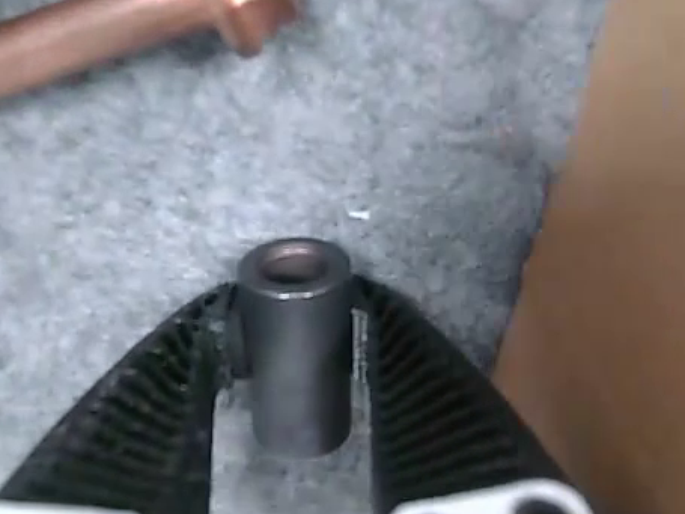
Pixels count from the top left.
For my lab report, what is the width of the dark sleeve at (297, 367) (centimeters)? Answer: 1.8 centimeters
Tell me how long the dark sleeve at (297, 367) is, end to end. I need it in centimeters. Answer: 3.7 centimeters
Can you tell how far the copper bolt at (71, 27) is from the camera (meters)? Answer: 0.092 meters
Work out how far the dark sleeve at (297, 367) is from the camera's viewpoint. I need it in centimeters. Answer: 10.7 centimeters
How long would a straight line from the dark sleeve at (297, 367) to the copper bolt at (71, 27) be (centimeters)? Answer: 5.9 centimeters
